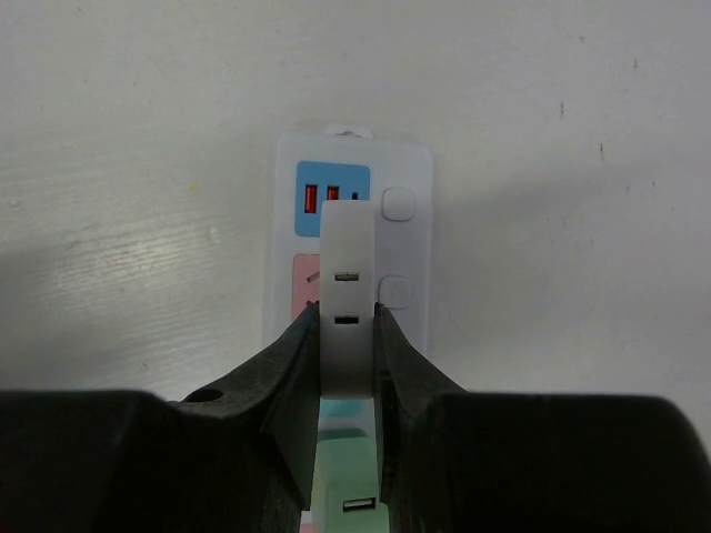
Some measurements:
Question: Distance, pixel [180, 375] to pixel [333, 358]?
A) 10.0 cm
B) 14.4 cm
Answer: B

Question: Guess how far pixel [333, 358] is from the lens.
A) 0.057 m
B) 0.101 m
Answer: B

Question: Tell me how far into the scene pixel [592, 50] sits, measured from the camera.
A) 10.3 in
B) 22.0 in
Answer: A

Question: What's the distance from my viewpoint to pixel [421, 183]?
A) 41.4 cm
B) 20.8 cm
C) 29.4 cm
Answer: B

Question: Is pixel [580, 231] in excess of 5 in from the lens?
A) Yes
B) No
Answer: A

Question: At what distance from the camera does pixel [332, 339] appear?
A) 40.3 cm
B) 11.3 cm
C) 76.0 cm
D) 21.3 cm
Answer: B

